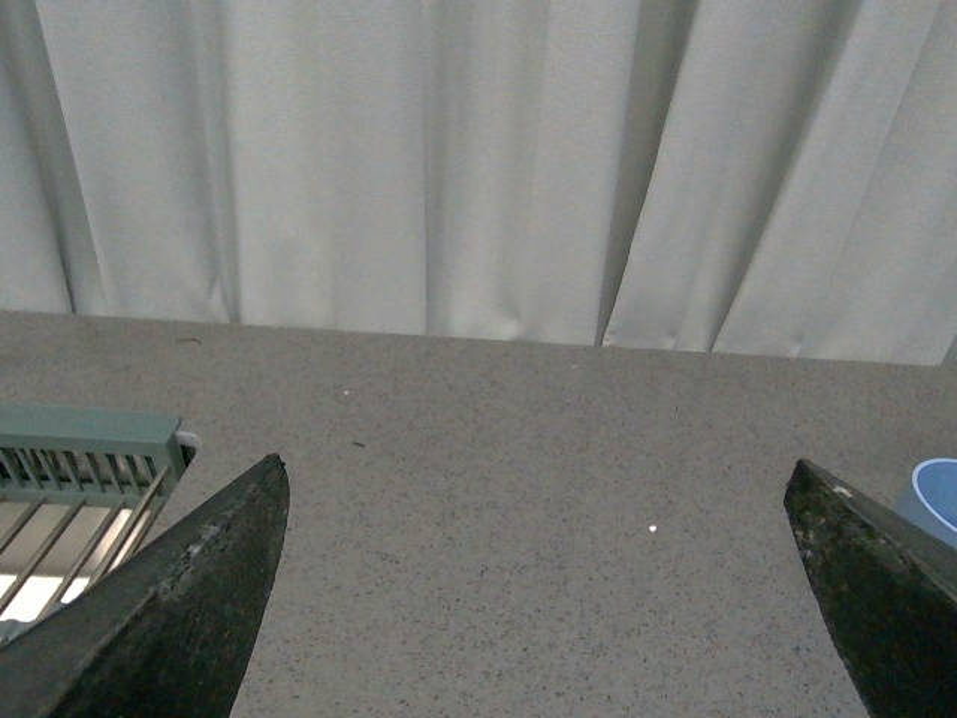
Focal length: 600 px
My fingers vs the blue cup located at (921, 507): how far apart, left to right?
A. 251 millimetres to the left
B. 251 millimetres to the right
B.

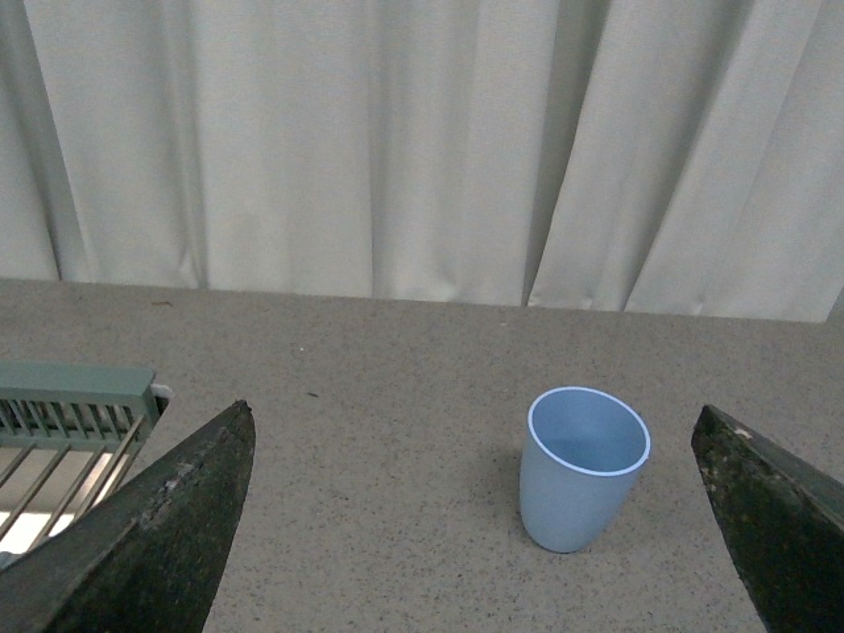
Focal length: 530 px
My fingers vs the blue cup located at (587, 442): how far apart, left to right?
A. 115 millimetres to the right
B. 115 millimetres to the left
A.

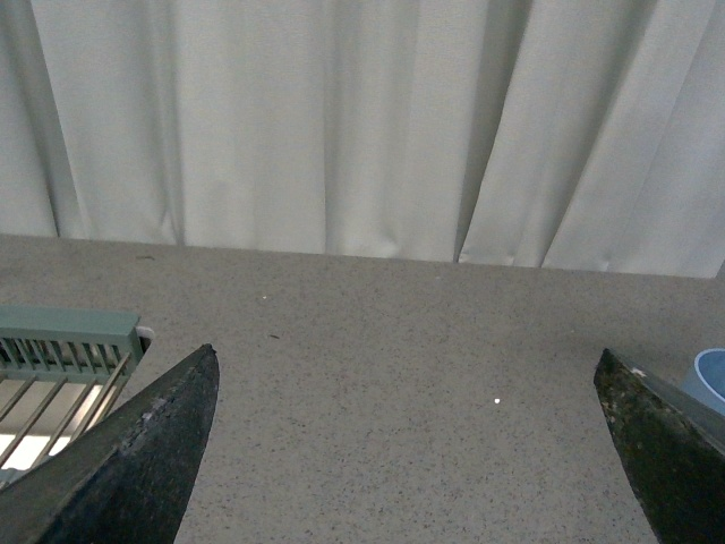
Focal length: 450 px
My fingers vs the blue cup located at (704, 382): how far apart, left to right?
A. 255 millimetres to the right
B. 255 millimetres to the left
A.

